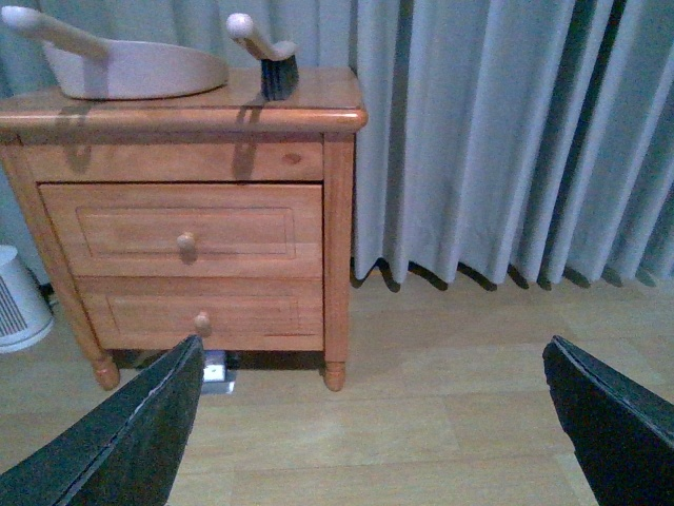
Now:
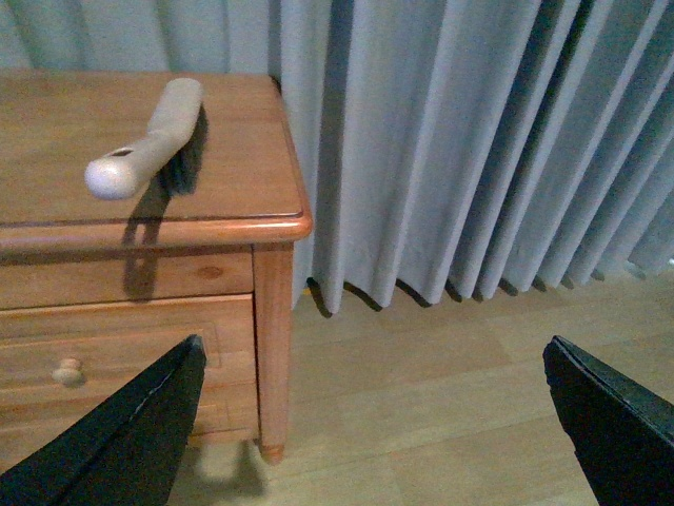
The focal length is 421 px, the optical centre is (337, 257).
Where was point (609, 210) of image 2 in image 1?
out of view
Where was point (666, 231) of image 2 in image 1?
out of view
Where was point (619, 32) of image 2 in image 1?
out of view
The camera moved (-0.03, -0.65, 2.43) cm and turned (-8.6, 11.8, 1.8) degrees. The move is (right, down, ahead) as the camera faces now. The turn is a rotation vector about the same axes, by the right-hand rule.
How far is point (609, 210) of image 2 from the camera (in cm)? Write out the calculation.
In image 1: out of view, so can't triangulate
Depth by eye: about 92.3 cm
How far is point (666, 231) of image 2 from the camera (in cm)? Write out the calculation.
In image 1: out of view, so can't triangulate
Depth by eye: about 104.5 cm
